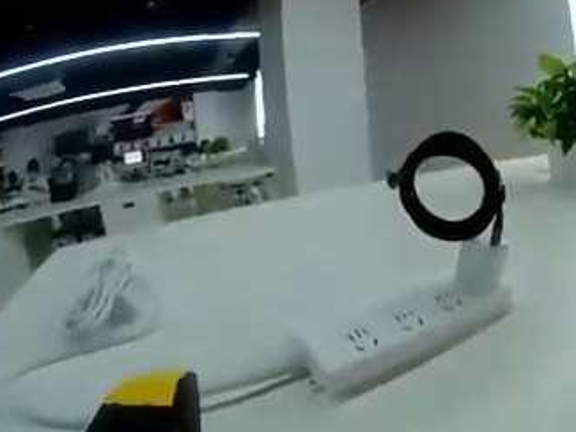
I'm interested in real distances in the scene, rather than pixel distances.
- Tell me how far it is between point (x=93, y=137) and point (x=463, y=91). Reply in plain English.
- Around 4.67m, point to point.
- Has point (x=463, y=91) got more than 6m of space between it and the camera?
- No
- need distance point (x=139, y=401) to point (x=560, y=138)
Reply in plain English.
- I'd say 0.99m.
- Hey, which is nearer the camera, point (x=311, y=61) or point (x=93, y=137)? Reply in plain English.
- Point (x=311, y=61) is closer to the camera.
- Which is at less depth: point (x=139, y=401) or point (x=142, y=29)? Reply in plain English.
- I'd say point (x=139, y=401).
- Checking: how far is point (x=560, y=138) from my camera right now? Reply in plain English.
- Roughly 0.74m from the viewpoint.
